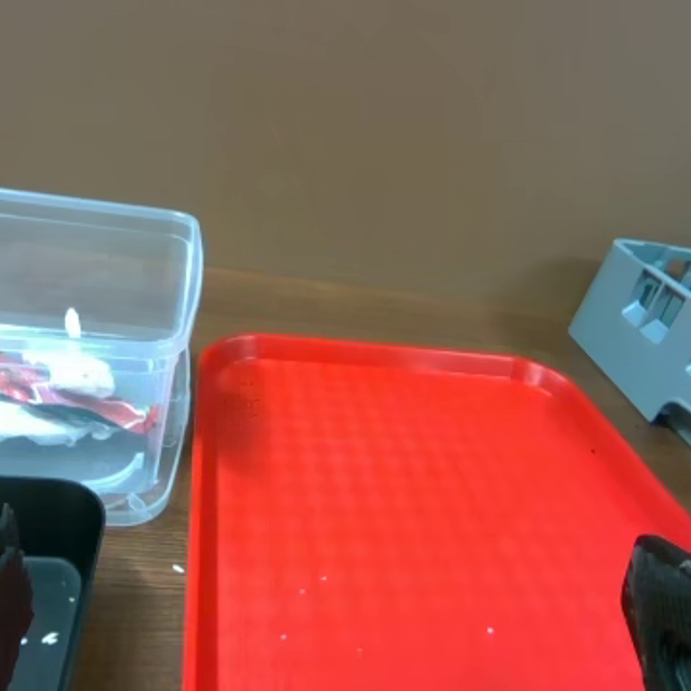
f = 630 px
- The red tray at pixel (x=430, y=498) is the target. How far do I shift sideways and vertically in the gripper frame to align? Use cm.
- 6.2 cm right and 17.2 cm down
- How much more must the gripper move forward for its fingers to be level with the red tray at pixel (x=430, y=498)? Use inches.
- 8.8 in
